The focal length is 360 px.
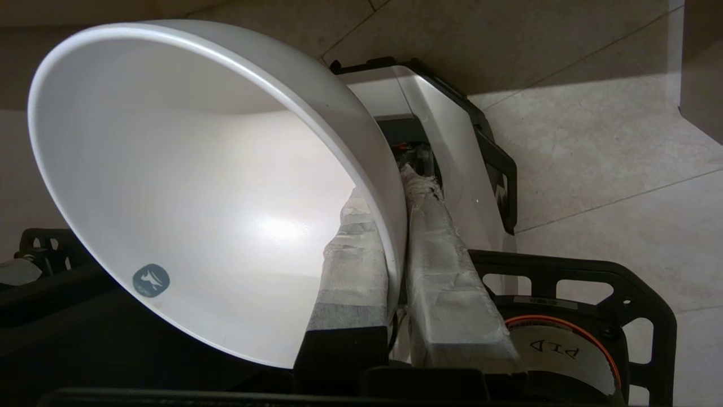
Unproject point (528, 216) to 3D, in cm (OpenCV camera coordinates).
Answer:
(42.2, 2.6, 92.9)

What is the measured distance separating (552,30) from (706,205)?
1.643ft

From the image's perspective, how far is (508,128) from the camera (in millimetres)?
860

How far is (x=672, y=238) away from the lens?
0.825 metres

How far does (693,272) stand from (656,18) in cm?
57.7

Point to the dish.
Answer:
(187, 186)

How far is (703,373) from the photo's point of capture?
36.64 inches

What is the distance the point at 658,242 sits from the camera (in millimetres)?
839

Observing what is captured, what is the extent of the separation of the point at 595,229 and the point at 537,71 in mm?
406

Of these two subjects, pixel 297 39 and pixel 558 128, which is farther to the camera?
pixel 297 39

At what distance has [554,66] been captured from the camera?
77.2 centimetres

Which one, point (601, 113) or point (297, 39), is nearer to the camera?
point (601, 113)

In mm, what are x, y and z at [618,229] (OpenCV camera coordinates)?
(609, 56, 860)

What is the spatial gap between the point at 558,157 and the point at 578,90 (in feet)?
0.501

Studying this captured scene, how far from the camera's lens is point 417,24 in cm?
84.5

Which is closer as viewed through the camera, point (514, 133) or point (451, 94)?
point (451, 94)

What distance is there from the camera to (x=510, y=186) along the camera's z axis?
71.5 cm

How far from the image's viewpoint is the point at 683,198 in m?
0.782
